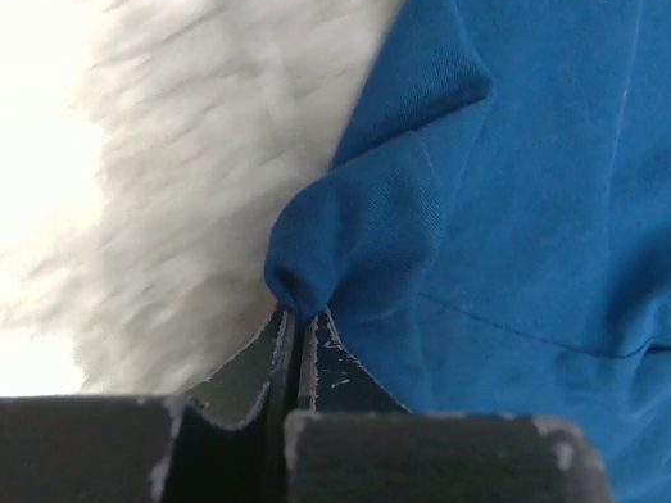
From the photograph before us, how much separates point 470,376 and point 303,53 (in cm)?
12.1

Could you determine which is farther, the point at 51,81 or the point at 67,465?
the point at 51,81

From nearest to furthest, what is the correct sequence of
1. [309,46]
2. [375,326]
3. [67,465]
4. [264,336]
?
1. [67,465]
2. [264,336]
3. [309,46]
4. [375,326]

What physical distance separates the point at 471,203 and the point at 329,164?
0.050 m

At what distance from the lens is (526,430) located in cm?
3.3

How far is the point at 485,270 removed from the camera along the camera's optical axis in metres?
0.170

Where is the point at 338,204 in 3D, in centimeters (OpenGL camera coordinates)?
(0.1, 1.3, -14.1)

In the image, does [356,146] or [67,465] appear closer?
[67,465]

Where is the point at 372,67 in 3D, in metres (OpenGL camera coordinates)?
(0.010, 0.051, -0.140)

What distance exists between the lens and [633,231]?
0.617 ft

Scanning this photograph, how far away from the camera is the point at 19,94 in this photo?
0.114 meters

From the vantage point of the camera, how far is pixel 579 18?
0.157 metres

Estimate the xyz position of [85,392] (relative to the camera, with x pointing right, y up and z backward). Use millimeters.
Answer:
(-69, -39, -136)

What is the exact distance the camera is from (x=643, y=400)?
204 mm

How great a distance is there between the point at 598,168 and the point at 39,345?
0.181m

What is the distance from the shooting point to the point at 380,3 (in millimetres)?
137

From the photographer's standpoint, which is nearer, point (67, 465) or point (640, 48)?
point (67, 465)

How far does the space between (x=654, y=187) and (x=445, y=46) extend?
103mm

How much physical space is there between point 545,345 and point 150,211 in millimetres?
145

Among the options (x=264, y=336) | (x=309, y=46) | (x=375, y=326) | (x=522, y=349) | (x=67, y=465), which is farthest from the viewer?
(x=522, y=349)

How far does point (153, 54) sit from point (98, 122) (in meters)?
0.021

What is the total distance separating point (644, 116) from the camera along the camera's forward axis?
0.178 m

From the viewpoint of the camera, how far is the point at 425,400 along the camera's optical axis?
173mm
